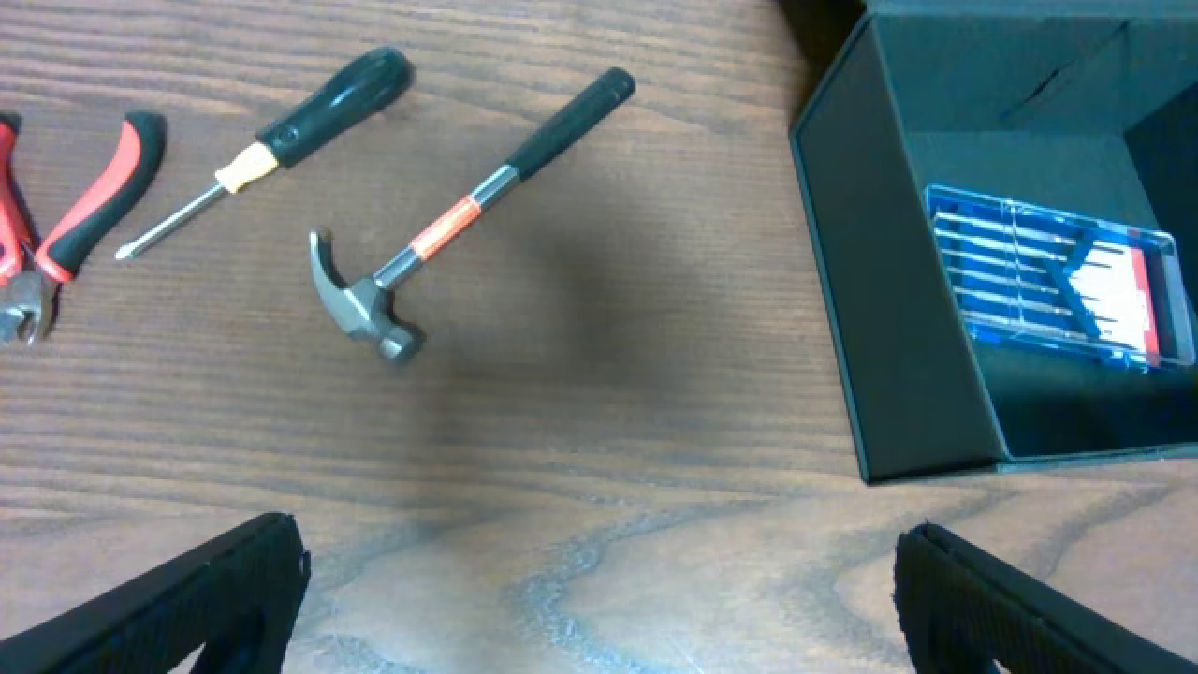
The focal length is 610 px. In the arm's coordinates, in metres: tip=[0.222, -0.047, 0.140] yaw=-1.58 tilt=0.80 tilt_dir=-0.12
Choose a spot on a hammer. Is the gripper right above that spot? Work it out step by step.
Hammer: at (356, 302)
Spot straight below the gripper: (552, 553)
Gap right in the image ≈ -0.084 m
Gap up in the image ≈ 0.095 m
Image right, in the arm's axes = (cos(yaw), sin(yaw)) = (cos(-1.58), sin(-1.58)) = (-0.009, -1.000)
Image up, in the arm's axes = (-sin(yaw), cos(yaw)) = (1.000, -0.009)
Move = gap right * image right + gap up * image up = -0.084 * (-0.009, -1.000) + 0.095 * (1.000, -0.009) = (0.096, 0.083) m
Target = tip + move = (0.222, -0.047) + (0.096, 0.083) = (0.318, 0.036) m
Length of the move = sqrt(0.096^2 + 0.083^2) = 0.127 m
Lined up (within 0.02 m)? 0.127 >= 0.02, so no
